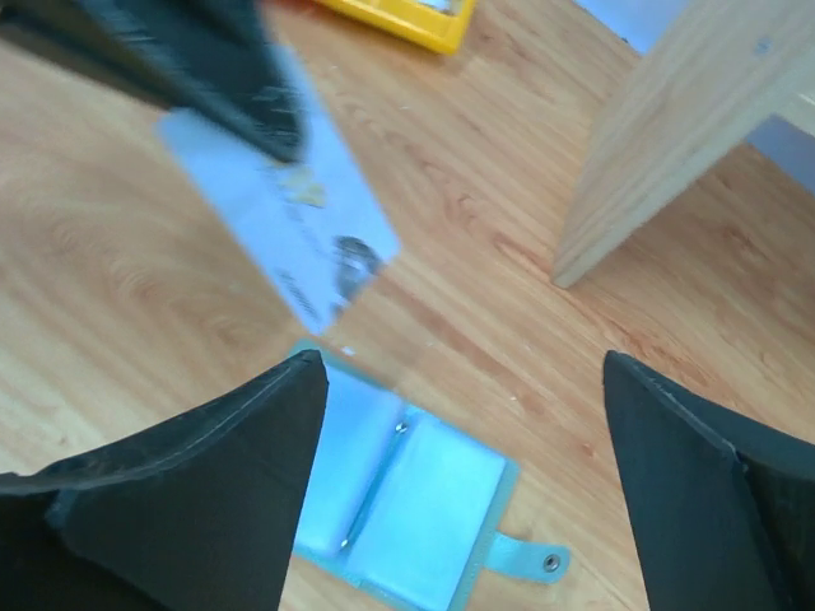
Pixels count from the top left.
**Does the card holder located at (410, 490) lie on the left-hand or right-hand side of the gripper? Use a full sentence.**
For alignment with the card holder located at (410, 490), the direction of travel is left.

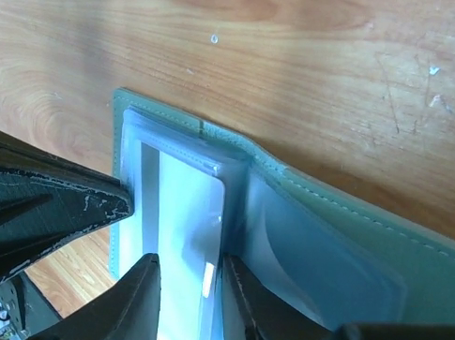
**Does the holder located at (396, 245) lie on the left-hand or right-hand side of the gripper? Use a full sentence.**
For alignment with the holder located at (396, 245), the direction of travel is right.

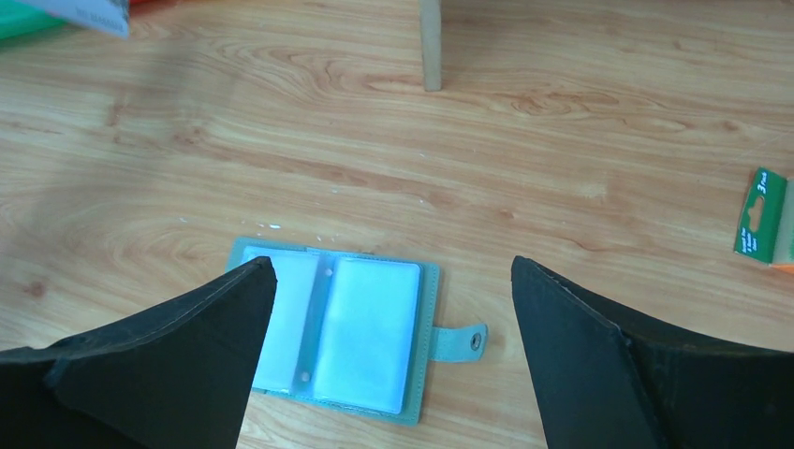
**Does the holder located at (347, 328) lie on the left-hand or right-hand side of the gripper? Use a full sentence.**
For alignment with the holder located at (347, 328), the direction of travel is left.

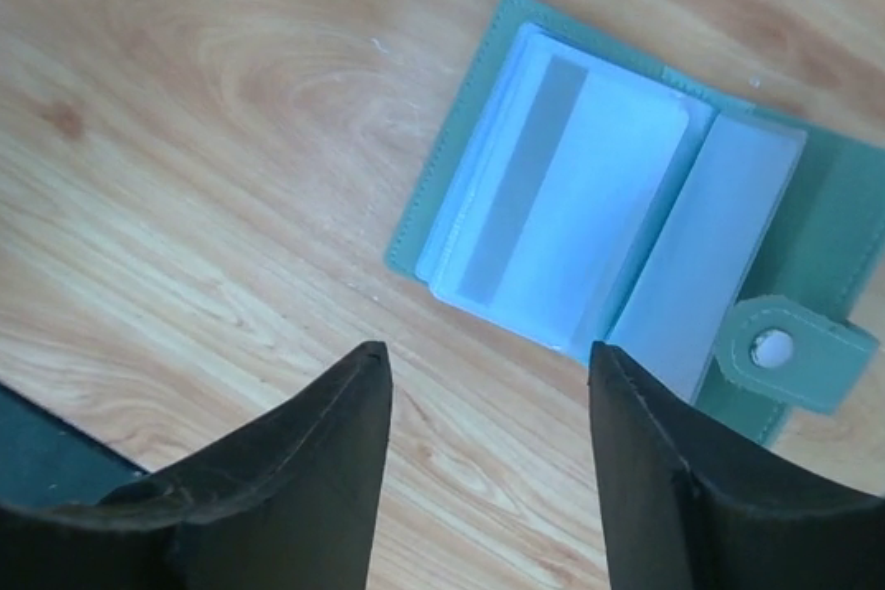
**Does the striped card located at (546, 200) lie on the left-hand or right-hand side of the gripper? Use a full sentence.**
For alignment with the striped card located at (546, 200), the direction of travel is right.

